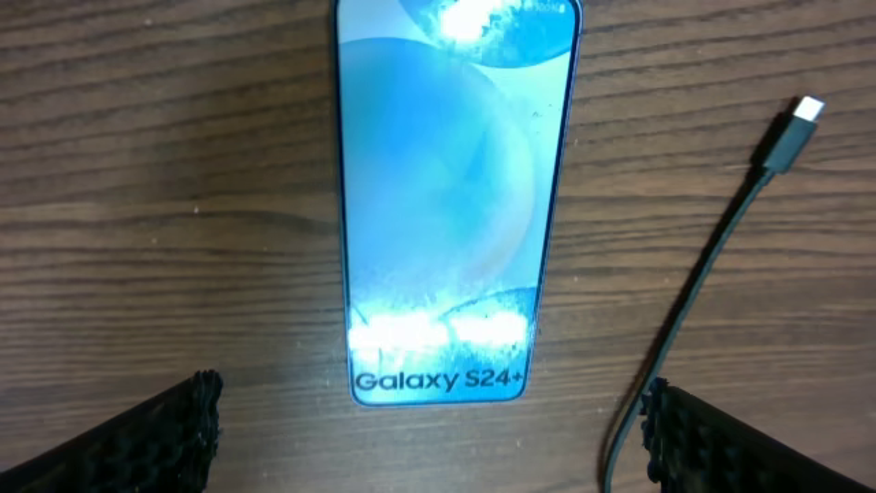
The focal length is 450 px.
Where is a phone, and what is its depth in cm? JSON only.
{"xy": [457, 66], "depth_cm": 13.7}
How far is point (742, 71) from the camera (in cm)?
15.5
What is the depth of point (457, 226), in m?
0.158
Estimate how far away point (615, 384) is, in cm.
20.9
